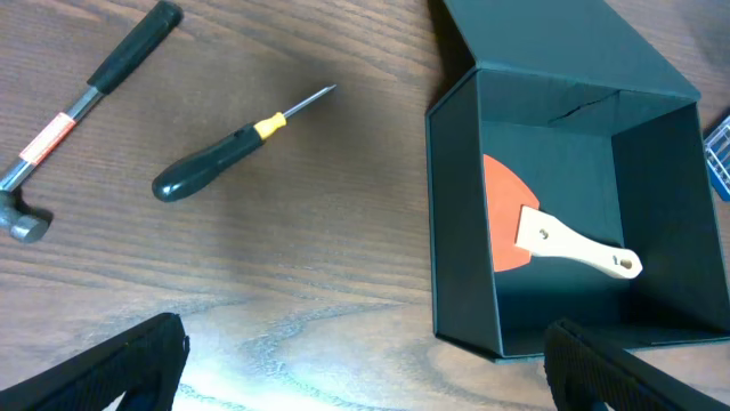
1. If a spotlight sweeping sideways lit the hammer at pixel (26, 227) first and then the screwdriver at pixel (184, 178), which way was it moving, left or right?
right
2. From the camera's view, which way should the screwdriver at pixel (184, 178) be slid if it is meant to get closer to the orange blade at pixel (510, 194) sideways: right or left?
right
3. If the image were mirrored left to right before planning, on which side, right or left, would the hammer at pixel (26, 227) appear?
right
